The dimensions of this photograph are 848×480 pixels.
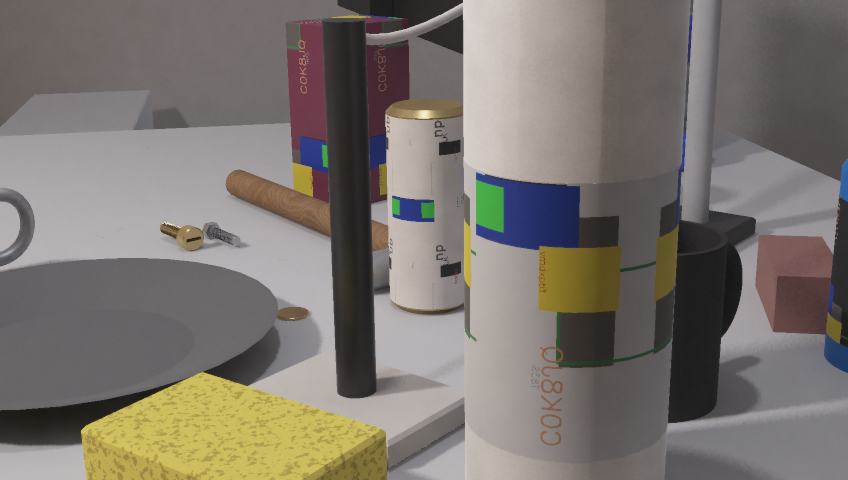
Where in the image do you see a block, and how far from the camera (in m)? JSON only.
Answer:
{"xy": [794, 282], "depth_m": 0.665}

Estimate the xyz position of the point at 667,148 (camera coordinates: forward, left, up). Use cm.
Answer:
(41.7, -9.3, 3.5)

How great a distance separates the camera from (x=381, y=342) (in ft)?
2.196

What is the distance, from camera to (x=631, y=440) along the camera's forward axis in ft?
1.453

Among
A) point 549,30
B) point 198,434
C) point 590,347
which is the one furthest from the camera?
point 198,434

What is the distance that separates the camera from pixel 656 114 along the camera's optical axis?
40.7cm

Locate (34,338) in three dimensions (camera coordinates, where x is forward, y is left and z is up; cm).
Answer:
(67.3, 23.9, -6.1)

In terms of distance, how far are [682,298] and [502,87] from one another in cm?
18.6

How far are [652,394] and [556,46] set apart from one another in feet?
0.488

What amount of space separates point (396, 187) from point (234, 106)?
2.813m

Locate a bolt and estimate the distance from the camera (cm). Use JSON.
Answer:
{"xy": [220, 234], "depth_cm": 86.9}

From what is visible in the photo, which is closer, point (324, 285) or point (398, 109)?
point (398, 109)

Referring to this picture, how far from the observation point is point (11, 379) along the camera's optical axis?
2.015 feet

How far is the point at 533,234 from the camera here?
416 millimetres

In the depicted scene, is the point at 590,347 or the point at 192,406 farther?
the point at 192,406

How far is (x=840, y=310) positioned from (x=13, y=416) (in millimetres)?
455

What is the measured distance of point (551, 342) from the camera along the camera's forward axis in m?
0.426

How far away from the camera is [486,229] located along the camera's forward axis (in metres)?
0.430

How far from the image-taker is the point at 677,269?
0.535 meters
